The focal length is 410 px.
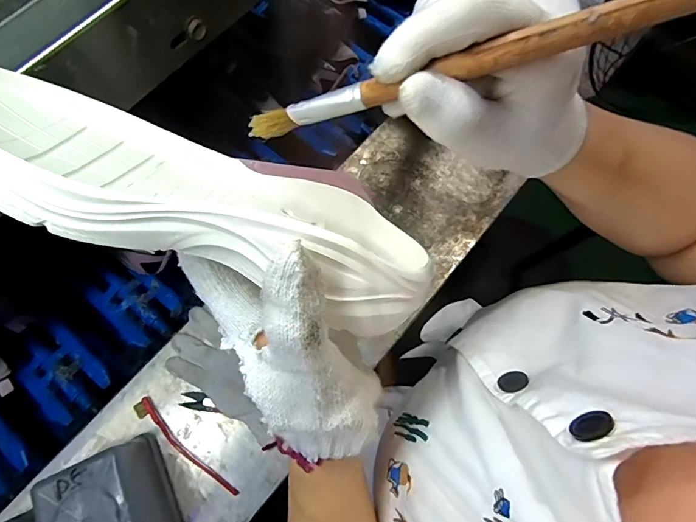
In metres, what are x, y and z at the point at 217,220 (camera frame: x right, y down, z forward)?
(-0.055, -0.017, 0.170)

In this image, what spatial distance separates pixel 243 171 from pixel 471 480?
0.202 m

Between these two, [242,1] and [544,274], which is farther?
[544,274]

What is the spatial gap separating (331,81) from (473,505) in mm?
681

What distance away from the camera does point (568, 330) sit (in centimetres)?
26.8

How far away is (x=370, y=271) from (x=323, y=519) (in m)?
0.153

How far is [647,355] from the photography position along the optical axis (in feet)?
0.740

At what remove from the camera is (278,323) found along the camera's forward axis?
16.6 centimetres

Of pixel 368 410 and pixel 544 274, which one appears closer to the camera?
pixel 368 410

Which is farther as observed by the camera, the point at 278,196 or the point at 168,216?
the point at 278,196

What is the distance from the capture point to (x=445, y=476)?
9.13 inches

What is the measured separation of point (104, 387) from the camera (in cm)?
55.9

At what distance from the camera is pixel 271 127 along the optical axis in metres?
0.210

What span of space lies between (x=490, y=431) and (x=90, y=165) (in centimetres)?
24.1

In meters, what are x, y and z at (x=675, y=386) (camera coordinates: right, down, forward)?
(0.151, 0.058, 0.206)

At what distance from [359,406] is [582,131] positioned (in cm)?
18.3

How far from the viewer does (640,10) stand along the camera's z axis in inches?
5.29

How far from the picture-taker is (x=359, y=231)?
23.7 cm

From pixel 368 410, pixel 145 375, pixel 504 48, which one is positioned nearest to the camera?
pixel 504 48

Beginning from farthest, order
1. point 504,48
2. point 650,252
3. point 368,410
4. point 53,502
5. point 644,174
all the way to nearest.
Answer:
point 53,502 → point 650,252 → point 644,174 → point 368,410 → point 504,48

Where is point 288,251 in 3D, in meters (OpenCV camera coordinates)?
(-0.023, -0.004, 0.159)

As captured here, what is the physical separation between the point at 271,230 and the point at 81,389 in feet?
1.777

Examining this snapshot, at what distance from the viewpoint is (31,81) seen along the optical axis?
189 millimetres
